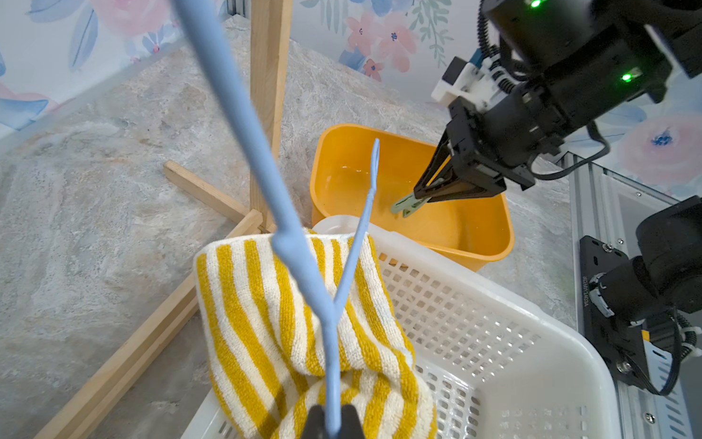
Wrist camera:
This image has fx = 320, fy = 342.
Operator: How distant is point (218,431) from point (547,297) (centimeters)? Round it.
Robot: 43 cm
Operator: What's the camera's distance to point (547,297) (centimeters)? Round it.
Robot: 44 cm
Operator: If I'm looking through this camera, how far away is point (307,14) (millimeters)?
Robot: 676 mm
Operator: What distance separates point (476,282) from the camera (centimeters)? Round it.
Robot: 27 cm
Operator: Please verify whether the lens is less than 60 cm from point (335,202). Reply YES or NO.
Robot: YES
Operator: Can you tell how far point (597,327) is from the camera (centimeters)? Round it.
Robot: 41 cm
